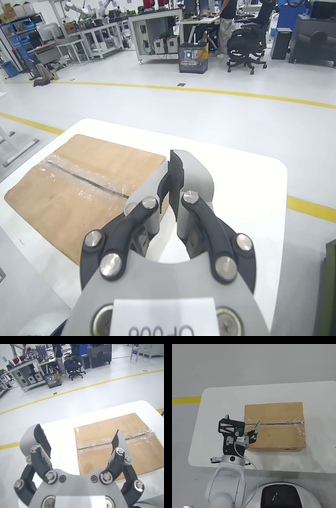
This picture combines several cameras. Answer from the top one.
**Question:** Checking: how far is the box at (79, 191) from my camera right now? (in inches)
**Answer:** 12.2

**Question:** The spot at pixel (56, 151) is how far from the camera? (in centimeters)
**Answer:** 40.9

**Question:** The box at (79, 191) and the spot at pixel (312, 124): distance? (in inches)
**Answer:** 80.7

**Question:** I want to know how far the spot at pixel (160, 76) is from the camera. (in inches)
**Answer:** 107.1

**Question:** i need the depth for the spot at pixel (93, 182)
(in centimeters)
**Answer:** 32.0

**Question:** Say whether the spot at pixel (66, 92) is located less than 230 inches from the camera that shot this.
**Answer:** Yes.

